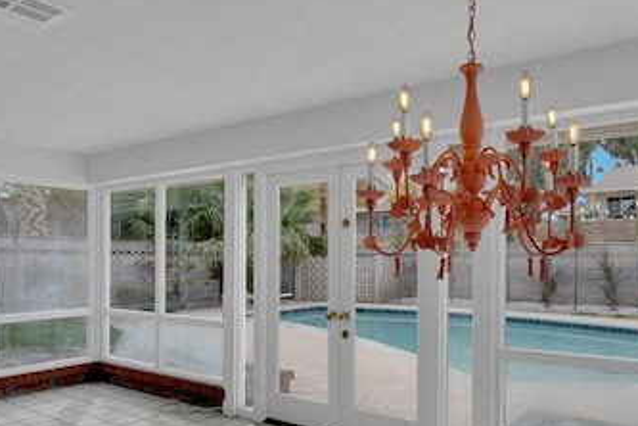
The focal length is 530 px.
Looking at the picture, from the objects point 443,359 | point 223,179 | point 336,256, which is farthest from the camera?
point 223,179

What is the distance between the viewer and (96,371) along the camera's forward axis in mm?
6283

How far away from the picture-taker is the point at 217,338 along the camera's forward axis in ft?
17.2

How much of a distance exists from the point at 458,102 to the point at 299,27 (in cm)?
118

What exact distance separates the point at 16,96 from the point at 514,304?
12.7 ft

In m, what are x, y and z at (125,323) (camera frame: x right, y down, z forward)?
(-2.12, 1.26, 6.18)

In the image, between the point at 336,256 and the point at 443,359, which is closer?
the point at 443,359

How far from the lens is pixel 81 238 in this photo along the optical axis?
21.2ft

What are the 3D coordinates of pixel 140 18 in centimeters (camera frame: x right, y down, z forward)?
(-85, -94, 287)

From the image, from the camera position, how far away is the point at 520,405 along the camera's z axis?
10.5 ft

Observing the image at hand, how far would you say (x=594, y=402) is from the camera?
2.95 metres

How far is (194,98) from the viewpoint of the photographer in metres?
4.20

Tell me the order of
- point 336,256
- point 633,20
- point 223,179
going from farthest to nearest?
point 223,179
point 336,256
point 633,20

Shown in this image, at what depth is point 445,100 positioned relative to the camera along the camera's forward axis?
352cm

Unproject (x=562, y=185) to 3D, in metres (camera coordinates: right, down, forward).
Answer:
(0.80, -0.09, 1.66)

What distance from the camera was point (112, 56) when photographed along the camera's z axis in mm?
3409

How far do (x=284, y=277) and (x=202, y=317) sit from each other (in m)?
1.23

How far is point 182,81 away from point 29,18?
1.04 meters

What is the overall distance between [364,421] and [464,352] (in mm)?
1013

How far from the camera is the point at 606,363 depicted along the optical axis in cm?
289

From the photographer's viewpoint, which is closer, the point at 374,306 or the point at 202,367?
the point at 374,306

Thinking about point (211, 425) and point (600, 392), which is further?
point (211, 425)

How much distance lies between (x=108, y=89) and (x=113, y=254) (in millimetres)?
2849
